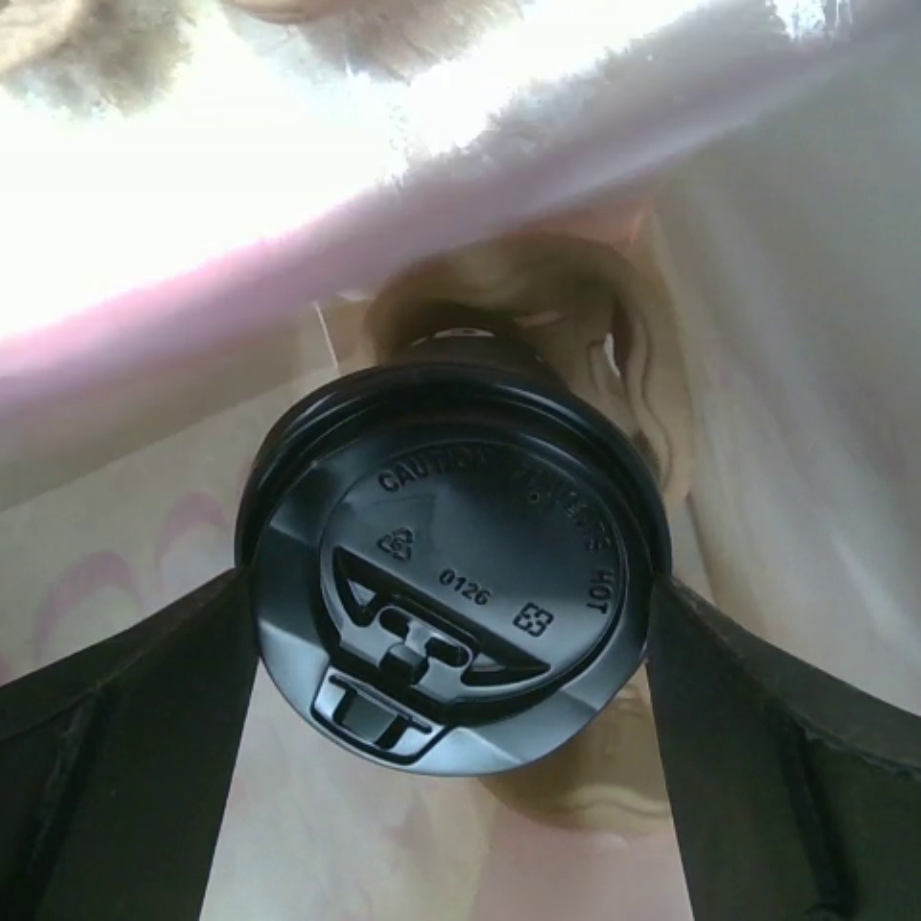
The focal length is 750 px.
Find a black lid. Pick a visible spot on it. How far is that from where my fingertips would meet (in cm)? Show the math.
Where the fingertips would meet: pixel (452, 590), depth: about 14.8 cm
Black lid: pixel (453, 536), depth: about 14.3 cm
Ahead = object depth - fingertip depth = 14.3 - 14.8 = -0.5 cm
Right of the fingertips: about 0.1 cm
Down from the fingertips: about -1.1 cm
Distance = sqrt(ahead^2 + right^2 + down^2) = sqrt((-0.5)^2 + 0.1^2 + (-1.1)^2) = 1.2 cm
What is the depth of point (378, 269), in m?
0.291
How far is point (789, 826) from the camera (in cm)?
7.7
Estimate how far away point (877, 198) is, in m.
0.246
